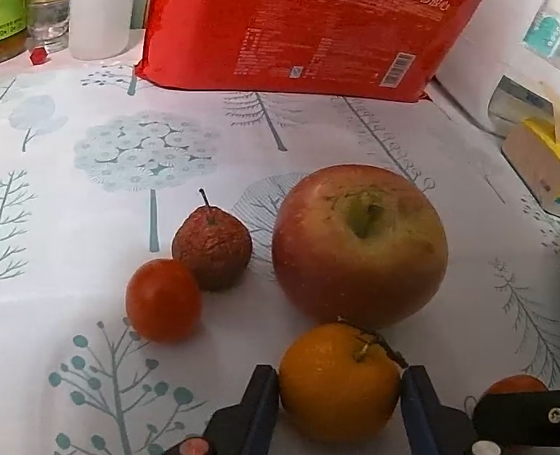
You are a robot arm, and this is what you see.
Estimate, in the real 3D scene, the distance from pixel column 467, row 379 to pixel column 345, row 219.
approx. 95 mm
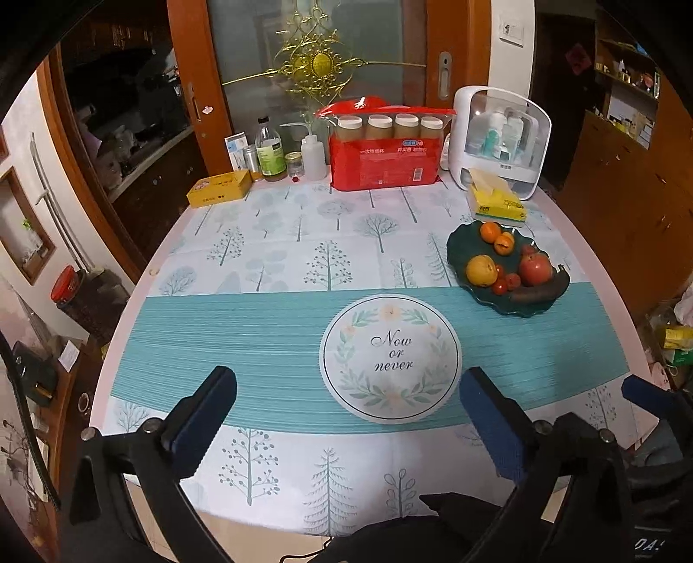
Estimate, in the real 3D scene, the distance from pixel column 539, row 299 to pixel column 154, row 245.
approx. 1785 mm
